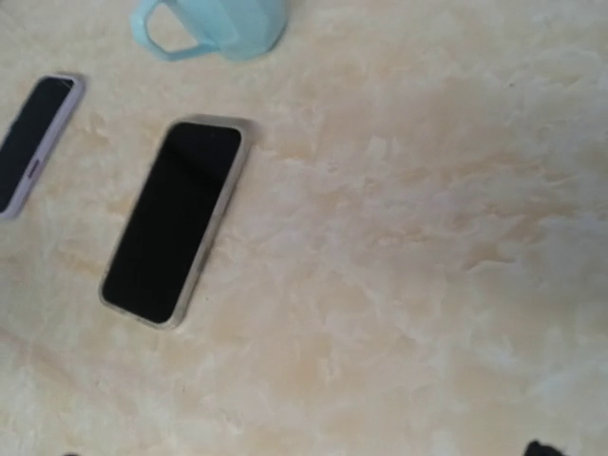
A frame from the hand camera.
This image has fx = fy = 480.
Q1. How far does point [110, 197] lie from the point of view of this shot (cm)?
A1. Point [110, 197] sits about 37.7 cm away.

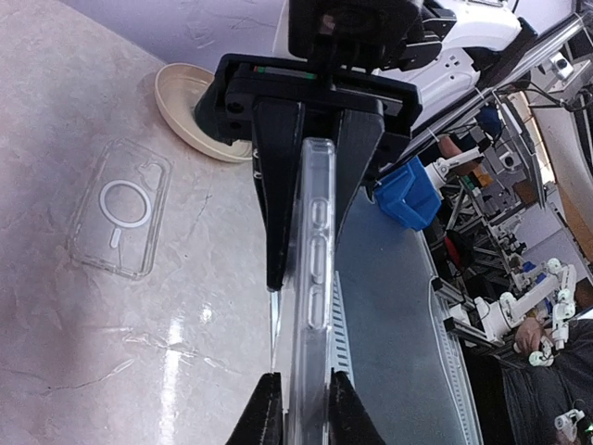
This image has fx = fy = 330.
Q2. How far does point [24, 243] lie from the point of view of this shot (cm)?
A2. Point [24, 243] sits about 19.4 cm away.

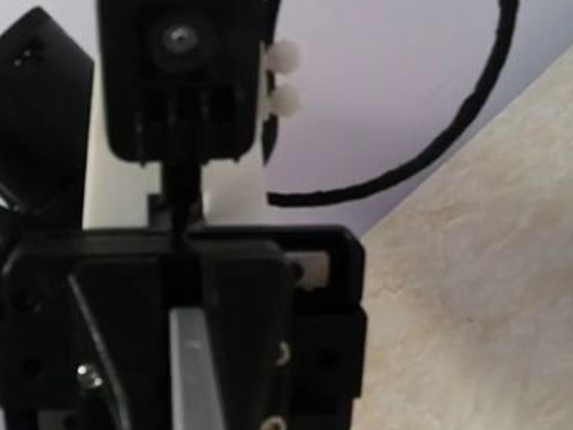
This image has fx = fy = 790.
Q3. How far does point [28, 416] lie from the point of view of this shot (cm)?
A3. Point [28, 416] sits about 20.7 cm away.

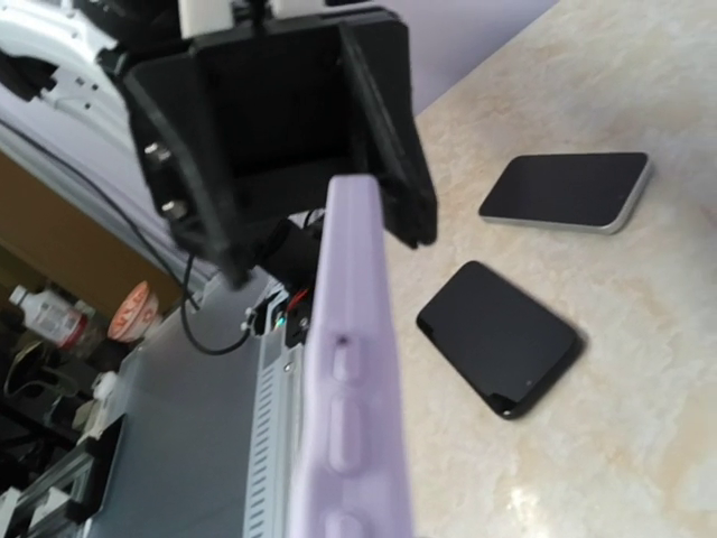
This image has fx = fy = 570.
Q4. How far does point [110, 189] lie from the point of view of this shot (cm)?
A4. Point [110, 189] sits about 80.2 cm away.

